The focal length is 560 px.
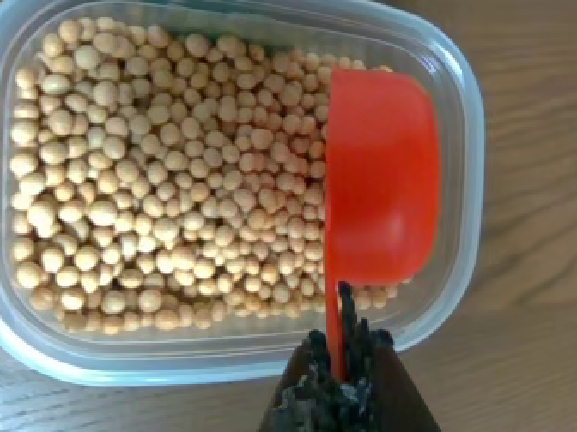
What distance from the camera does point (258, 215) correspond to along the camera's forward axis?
0.601 ft

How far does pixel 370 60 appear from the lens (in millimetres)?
198

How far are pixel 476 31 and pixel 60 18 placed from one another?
0.672 feet

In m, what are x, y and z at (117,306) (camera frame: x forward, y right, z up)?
(0.163, -0.048, -0.025)

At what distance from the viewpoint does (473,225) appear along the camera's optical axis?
0.196 m

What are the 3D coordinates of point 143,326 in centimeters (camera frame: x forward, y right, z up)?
(16.7, -4.2, -3.2)

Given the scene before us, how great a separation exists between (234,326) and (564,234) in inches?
8.64

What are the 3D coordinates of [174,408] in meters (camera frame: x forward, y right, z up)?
(0.238, -0.047, -0.079)

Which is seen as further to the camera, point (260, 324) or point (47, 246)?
point (260, 324)

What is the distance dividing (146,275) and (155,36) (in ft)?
0.235

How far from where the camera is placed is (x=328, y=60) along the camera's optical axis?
0.635 feet

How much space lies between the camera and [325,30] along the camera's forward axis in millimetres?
180

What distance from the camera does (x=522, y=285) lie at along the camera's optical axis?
0.303 metres

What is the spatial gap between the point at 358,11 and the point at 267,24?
0.097ft

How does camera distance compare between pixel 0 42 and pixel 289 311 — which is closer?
pixel 0 42

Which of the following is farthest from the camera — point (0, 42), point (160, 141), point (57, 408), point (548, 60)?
point (548, 60)

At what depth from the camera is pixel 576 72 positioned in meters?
0.303

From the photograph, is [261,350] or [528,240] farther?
[528,240]

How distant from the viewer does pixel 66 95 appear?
0.514 feet

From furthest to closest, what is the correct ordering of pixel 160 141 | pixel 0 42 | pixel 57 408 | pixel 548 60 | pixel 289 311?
pixel 548 60 → pixel 57 408 → pixel 289 311 → pixel 160 141 → pixel 0 42

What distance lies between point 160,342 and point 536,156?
229mm

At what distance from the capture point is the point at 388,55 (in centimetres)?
19.4

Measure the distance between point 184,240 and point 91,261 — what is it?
0.095 ft
